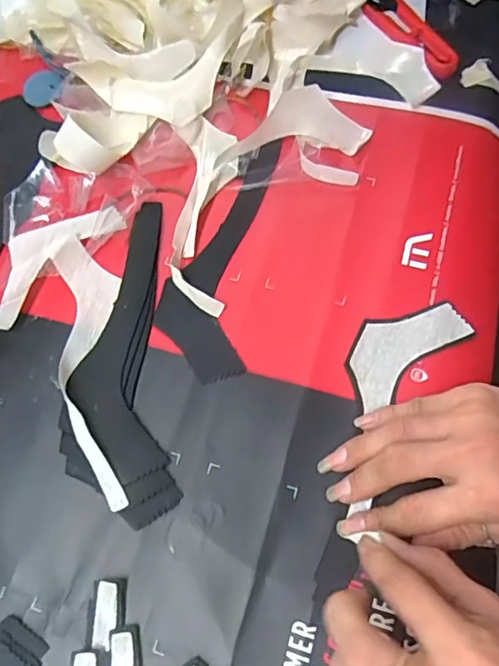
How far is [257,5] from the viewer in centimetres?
41.4

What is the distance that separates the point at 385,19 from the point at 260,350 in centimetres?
29.4

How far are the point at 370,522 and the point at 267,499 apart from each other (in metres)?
0.058

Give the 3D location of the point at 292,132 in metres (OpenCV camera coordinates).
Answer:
(0.031, -0.144, 0.391)

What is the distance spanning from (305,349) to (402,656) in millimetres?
174

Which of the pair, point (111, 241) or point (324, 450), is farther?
point (111, 241)

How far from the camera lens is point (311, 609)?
28.6 centimetres

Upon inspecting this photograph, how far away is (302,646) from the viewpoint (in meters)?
0.281

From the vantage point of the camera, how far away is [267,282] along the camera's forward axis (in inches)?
14.11

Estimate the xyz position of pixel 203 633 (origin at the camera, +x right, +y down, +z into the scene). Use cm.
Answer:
(-2.4, 15.8, 28.6)

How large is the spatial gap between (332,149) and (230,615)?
1.007 ft

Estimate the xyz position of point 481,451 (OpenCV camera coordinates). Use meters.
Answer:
(0.113, 0.058, 0.263)

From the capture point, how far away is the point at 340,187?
0.379 m

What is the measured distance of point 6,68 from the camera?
442mm

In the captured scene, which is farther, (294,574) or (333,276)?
(333,276)

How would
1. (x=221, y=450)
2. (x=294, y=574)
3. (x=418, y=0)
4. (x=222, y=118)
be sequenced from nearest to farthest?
1. (x=294, y=574)
2. (x=221, y=450)
3. (x=222, y=118)
4. (x=418, y=0)

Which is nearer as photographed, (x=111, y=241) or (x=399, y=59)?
(x=111, y=241)

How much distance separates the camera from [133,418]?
325mm

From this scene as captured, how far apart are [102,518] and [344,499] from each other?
0.137 metres

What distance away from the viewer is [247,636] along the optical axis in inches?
11.17

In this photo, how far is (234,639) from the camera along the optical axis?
0.930 feet

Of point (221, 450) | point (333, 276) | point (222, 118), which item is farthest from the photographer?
point (222, 118)

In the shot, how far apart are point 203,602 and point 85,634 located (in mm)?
63
